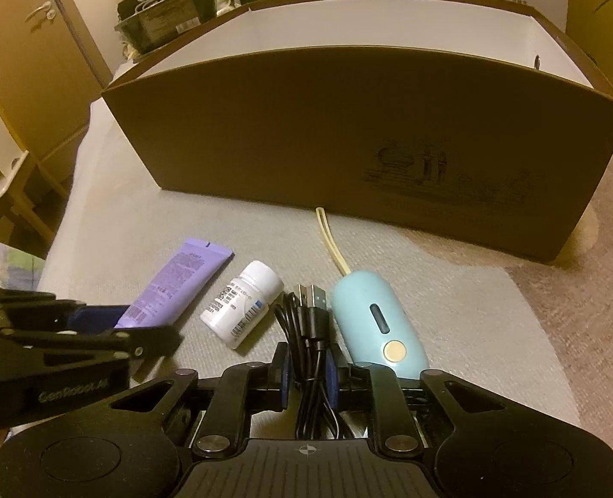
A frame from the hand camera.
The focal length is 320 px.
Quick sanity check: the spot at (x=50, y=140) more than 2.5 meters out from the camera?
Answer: no
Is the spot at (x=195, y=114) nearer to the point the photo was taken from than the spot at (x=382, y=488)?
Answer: no
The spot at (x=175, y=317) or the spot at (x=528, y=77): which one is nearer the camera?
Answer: the spot at (x=528, y=77)
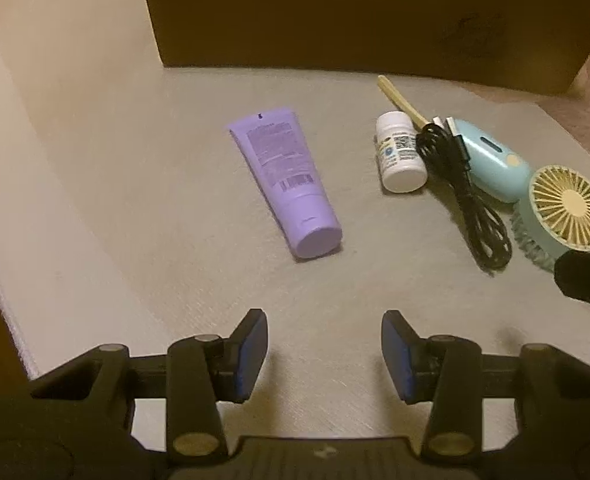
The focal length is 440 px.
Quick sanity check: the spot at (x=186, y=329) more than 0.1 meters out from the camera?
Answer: yes
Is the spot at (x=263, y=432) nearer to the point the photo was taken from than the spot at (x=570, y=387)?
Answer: no
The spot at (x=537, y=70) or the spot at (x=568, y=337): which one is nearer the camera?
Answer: the spot at (x=568, y=337)
